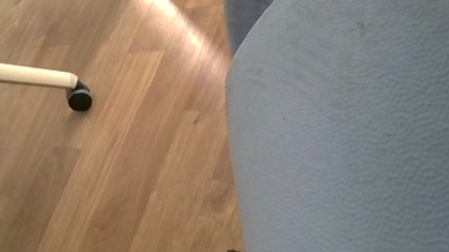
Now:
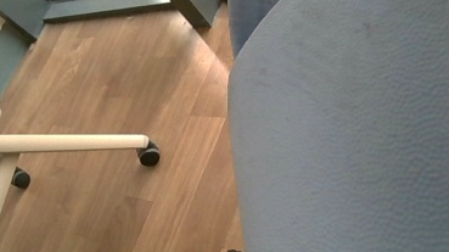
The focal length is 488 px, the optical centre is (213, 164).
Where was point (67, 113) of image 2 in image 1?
hidden
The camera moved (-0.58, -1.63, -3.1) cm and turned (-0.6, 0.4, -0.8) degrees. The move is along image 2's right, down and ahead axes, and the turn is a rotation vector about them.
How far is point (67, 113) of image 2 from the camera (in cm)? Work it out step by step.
Match in image 1: hidden, so can't triangulate
Depth ≈ 141.2 cm
